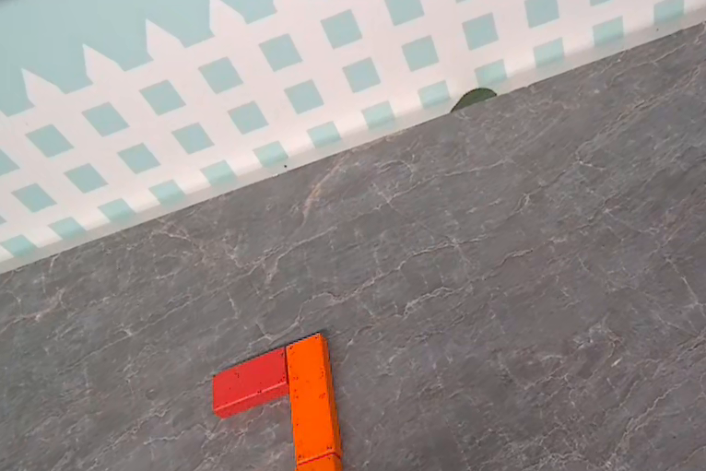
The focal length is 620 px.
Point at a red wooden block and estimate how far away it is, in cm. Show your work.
Location: (252, 382)
Endpoints: (212, 398), (287, 370)
Span in the image = sqrt((287 - 212)**2 + (398 - 370)**2) = 80 px
True span ~ 6.3 cm
Depth = focal length * true span / span in the image = 620 * 6.3 / 80 = 48.8 cm
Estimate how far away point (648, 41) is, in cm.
60.5
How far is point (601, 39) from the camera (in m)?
0.619
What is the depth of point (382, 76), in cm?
61.0
